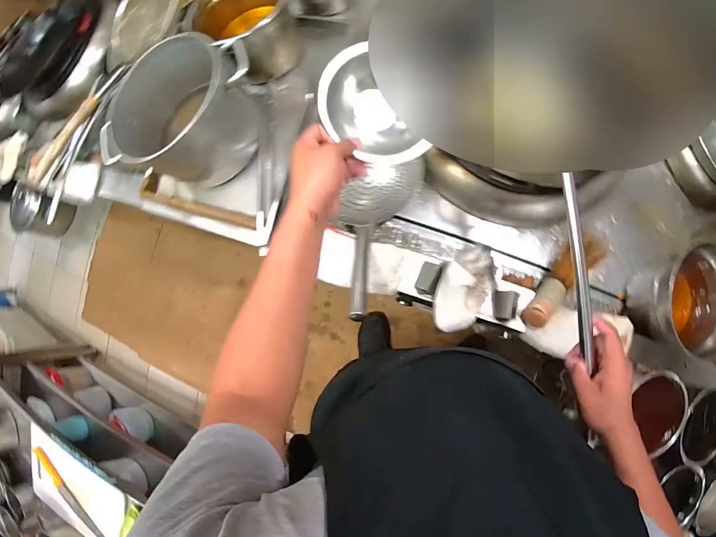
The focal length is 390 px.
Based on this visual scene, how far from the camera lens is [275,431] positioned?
0.414 m

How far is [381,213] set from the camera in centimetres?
81.4

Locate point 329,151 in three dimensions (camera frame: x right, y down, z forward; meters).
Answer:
(-0.037, -0.143, 0.467)

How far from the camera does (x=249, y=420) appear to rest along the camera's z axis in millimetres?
384

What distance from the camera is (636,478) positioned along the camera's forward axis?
13.21 inches

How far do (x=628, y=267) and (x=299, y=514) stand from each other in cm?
88.1

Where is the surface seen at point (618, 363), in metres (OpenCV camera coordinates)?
(0.323, 0.115, 0.400)

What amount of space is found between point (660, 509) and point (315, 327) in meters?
1.389

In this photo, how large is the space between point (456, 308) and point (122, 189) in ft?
2.808

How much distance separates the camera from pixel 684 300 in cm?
69.7

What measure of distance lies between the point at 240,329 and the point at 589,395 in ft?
1.377

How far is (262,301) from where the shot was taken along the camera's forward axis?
42.6 cm

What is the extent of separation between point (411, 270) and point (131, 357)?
1546mm

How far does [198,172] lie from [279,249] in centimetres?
50.4

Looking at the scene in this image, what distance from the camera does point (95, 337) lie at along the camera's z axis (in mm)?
1698

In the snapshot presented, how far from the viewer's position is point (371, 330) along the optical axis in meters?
1.425

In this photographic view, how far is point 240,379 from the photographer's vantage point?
38.5 centimetres

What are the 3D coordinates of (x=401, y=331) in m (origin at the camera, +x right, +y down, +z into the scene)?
(0.169, 0.244, 1.507)
